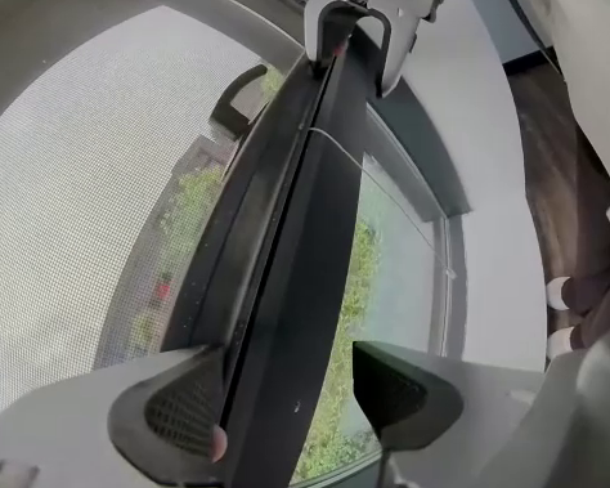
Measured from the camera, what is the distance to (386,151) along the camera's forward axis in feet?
1.889

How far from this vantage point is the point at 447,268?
2.478 ft

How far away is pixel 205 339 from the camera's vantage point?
0.266 feet

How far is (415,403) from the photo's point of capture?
51 mm

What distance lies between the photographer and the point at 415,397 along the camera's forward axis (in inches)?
2.03

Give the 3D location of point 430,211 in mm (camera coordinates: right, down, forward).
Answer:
(558, -143, 792)

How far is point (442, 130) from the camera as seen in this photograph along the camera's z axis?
47.1 centimetres

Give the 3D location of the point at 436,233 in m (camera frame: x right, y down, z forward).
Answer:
(0.611, -0.049, 0.821)

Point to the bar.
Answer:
(295, 247)

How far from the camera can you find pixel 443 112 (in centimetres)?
42.0

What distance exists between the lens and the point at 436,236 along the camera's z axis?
81.5 centimetres
